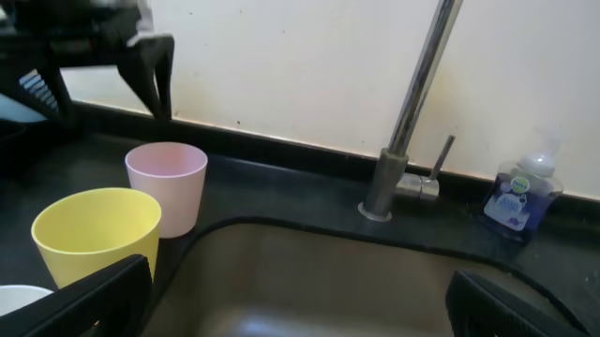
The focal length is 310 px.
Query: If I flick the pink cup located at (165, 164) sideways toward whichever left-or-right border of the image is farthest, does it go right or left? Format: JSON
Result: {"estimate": "right"}
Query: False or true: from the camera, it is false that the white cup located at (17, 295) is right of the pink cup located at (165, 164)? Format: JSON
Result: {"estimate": "true"}
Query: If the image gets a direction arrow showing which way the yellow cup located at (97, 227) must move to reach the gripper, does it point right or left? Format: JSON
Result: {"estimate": "right"}
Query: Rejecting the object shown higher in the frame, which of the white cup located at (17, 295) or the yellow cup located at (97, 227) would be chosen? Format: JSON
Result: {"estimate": "the white cup"}
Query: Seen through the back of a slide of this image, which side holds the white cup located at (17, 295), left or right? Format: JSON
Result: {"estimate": "right"}
